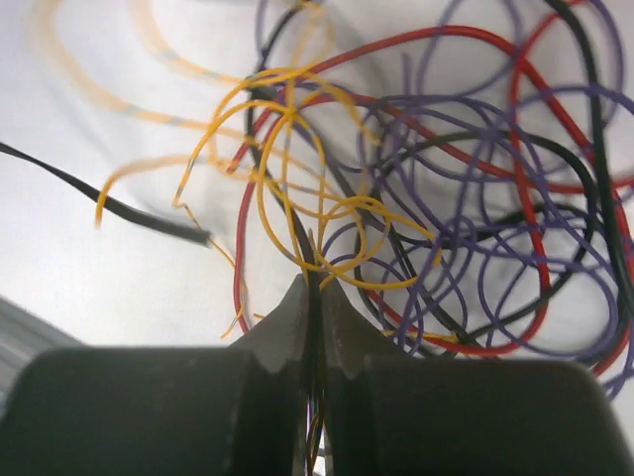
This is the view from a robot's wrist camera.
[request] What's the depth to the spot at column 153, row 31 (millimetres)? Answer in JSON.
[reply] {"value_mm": 198}
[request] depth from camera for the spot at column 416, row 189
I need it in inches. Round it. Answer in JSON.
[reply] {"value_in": 6}
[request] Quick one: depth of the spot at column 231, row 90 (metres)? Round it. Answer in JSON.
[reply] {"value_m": 0.19}
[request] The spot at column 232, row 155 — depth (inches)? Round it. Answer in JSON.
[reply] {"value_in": 8}
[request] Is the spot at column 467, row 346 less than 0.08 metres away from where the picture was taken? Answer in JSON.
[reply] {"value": false}
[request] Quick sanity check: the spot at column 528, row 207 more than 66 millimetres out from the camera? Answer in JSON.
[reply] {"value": true}
